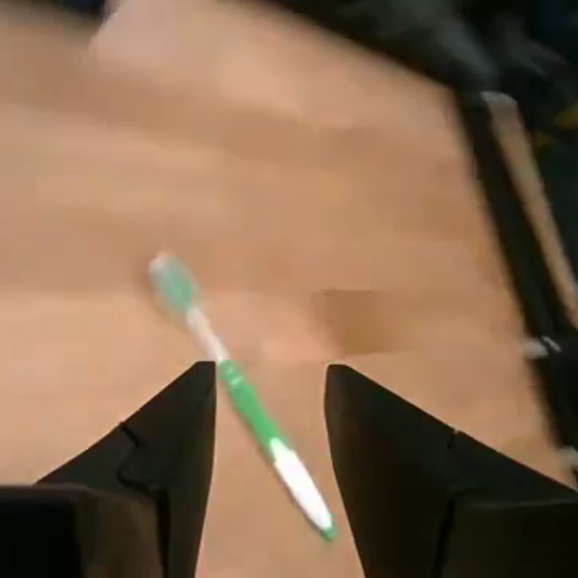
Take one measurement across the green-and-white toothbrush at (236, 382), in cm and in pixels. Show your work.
Physical size ≈ 18.9 cm
Opposite edges: (158, 257), (333, 537)
Size in the image = √((333 - 158)² + (537 - 257)²) = 330 px
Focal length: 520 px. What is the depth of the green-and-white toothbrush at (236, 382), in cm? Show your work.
Depth = focal length · physical size / size in the image = 520 · 18.9 / 330 = 29.8 cm
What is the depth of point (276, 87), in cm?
40.5
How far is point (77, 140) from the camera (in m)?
0.279
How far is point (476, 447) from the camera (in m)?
0.070
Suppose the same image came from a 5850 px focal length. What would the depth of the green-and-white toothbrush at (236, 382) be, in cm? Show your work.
Depth = focal length · physical size / size in the image = 5850 · 18.9 / 330 = 335.0 cm
